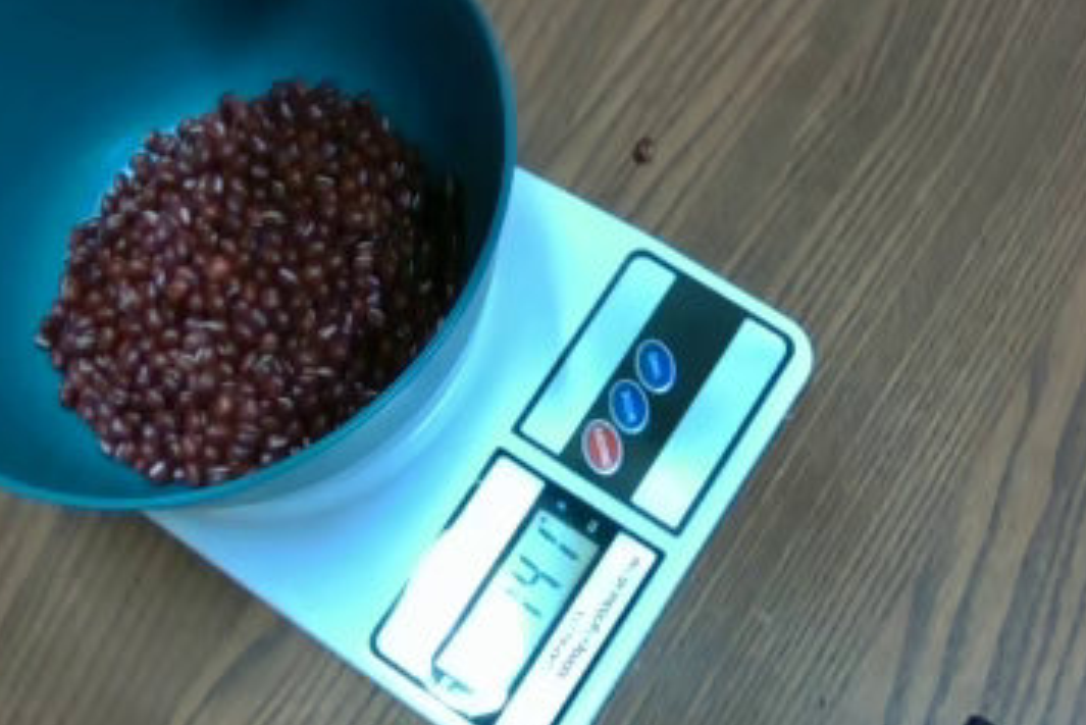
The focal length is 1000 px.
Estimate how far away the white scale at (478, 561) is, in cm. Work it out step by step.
Physical size ≈ 15.0 cm
Edges: (347, 658), (648, 237)
Size in pixels = √((648 − 347)² + (658 − 237)²) = 518 px
Distance from the camera = focal length × physical size ÷ size in pixels = 1000 × 15.0 ÷ 518 = 29.0 cm
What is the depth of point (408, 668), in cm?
27.3
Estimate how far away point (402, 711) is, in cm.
28.8
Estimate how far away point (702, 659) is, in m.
0.280
